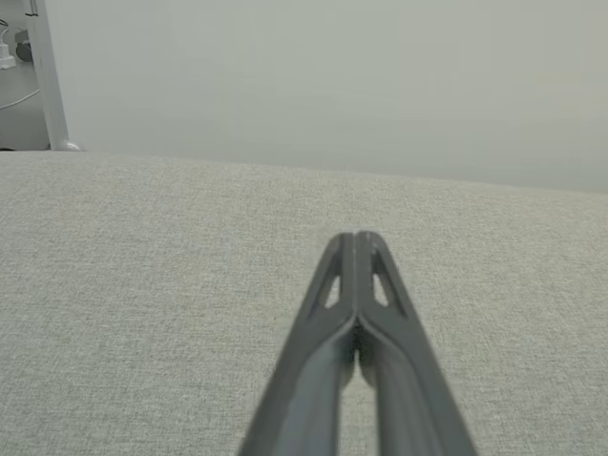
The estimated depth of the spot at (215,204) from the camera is 38 cm.
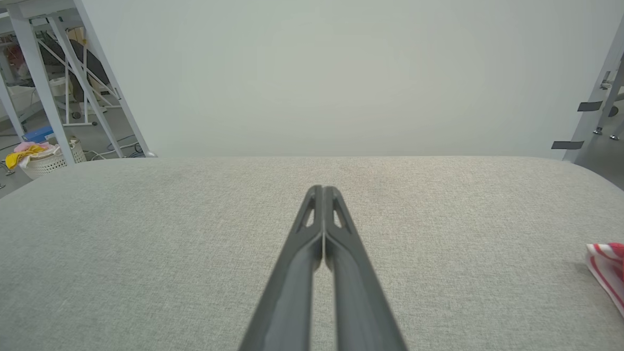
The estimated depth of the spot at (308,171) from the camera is 42 cm.
